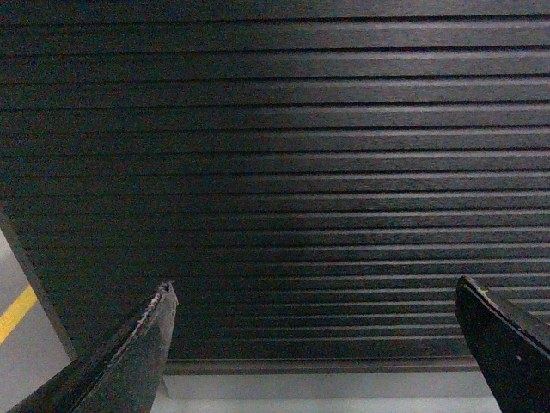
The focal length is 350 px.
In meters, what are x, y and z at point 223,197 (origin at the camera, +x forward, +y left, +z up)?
(0.362, 0.062, 0.017)

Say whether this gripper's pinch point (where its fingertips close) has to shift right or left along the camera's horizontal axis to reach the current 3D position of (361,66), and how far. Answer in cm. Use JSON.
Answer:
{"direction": "right", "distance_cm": 5.9}

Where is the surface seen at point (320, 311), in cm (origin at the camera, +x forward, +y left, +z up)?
(45.0, -4.9, -12.6)

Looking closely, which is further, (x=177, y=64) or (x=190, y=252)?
(x=190, y=252)

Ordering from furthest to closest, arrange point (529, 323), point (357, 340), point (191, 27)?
point (357, 340)
point (191, 27)
point (529, 323)

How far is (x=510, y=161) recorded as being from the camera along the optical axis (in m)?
0.340

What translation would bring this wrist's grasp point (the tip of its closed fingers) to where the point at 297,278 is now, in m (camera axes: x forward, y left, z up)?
(0.321, -0.009, -0.056)

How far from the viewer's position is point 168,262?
0.405 metres

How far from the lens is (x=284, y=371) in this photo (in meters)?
0.513

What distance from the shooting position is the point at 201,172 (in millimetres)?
347

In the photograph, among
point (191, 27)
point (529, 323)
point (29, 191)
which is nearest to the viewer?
point (529, 323)

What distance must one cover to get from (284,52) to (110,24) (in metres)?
0.143

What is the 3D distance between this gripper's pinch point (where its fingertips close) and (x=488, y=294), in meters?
0.045

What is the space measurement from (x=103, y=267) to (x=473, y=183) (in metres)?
0.422

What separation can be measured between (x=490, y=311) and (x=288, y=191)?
0.282 meters

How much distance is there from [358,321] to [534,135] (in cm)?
29.0

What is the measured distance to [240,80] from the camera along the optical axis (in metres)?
0.303

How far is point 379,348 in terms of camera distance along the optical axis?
486 millimetres

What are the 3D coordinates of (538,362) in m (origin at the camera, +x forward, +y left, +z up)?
(0.071, -0.052, -0.031)

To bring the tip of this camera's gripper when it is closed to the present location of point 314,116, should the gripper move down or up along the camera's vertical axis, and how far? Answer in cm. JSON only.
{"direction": "up", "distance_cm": 11.2}

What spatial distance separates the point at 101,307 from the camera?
44.4 cm

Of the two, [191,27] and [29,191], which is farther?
[29,191]

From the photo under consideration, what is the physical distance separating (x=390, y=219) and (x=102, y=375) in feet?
1.123

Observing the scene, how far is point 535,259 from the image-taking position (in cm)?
39.8

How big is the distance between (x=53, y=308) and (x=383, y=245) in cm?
42.4

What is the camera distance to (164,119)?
32.0 centimetres
